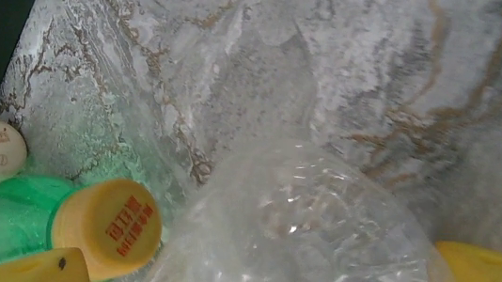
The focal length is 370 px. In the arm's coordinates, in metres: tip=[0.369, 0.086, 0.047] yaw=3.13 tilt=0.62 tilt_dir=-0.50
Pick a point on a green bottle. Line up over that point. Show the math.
Green bottle: at (25, 215)
Where the gripper would land: (302, 224)
Gap right in the image ~ -0.083 m
Gap up in the image ~ 0.000 m
Image right, in the arm's axes = (cos(yaw), sin(yaw)) = (cos(3.13), sin(3.13)) = (-1.000, 0.012)
Image up, in the arm's axes = (-sin(yaw), cos(yaw)) = (-0.012, -1.000)
Move = gap right * image right + gap up * image up = -0.083 * (-1.000, 0.012) + 0.000 * (-0.012, -1.000) = (0.083, -0.001) m
Target = tip + move = (0.369, 0.086) + (0.083, -0.001) = (0.452, 0.085) m
Length of the move = sqrt(0.083**2 + (-0.001)**2) = 0.083 m
Lined up before the move (within 0.02 m)? 0.083 >= 0.02, so no
